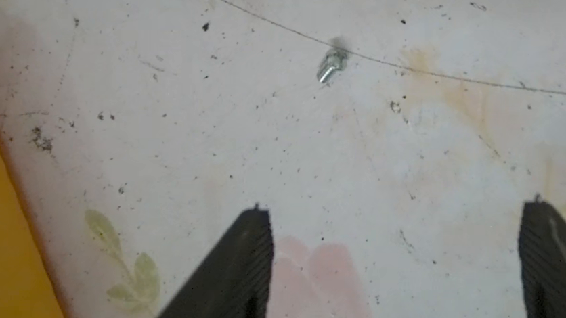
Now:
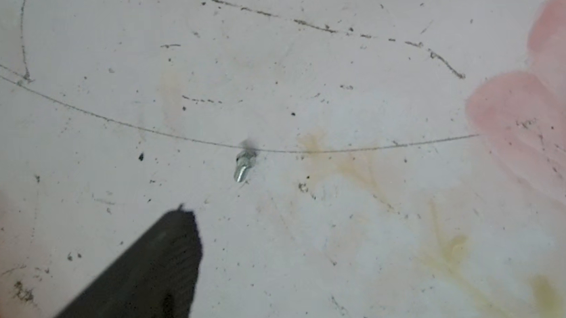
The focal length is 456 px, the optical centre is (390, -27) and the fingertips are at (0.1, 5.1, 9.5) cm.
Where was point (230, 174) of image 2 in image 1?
[311, 72]
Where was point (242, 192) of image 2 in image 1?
[319, 94]
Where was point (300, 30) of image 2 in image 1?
out of view
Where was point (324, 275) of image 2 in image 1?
[397, 206]
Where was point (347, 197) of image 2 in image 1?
[447, 130]
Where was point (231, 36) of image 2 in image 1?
out of view
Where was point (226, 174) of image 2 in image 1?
[305, 70]
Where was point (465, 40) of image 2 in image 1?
out of view
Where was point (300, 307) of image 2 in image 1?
[360, 232]
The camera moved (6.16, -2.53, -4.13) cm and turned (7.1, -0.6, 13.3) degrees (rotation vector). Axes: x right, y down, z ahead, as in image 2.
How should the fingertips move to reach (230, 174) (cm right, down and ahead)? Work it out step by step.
In image 1: (311, 72)
Lens distortion: small
Corrected for the turn = (311, 72) rotated by (-7.1, 0.6, -13.3) degrees = (345, 148)
Parallax in x = 345 - 230 = 115 px
Pixels from centre = 345 - 390 = -45 px
Depth = (focal length × move right - pixels from centre × move ahead) / parallax = (456 × 6.16 - (-45) × (-4.13)) / 115 = (2808.96 - 185.85) / 115 = 2623.11 / 115 = 22.8 cm
Right of the camera ≈ -8.0 cm
Down from the camera ≈ 9.4 cm
From the fingertips = (right, down, depth) - fingertips = (-8.0, 9.4, 22.8) - (0.1, 5.1, 9.5) = (-8.1, 4.3, 13.3) cm
Between the fingers? no
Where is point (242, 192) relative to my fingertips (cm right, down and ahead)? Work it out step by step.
In image 1: (319, 94)
Lens distortion: small
Corrected for the turn = (319, 94) rotated by (-7.1, 0.6, -13.3) degrees = (359, 170)
Parallax in x = 359 - 242 = 117 px
Pixels from centre = 359 - 390 = -31 px
Depth = (focal length × move right - pixels from centre × move ahead) / parallax = (456 × 6.16 - (-31) × (-4.13)) / 117 = (2808.96 - 128.03) / 117 = 2680.93 / 117 = 22.9 cm
Right of the camera ≈ -7.5 cm
Down from the camera ≈ 10.3 cm
From the fingertips = (right, down, depth) - fingertips = (-7.5, 10.3, 22.9) - (0.1, 5.1, 9.5) = (-7.6, 5.2, 13.4) cm
Between the fingers? no
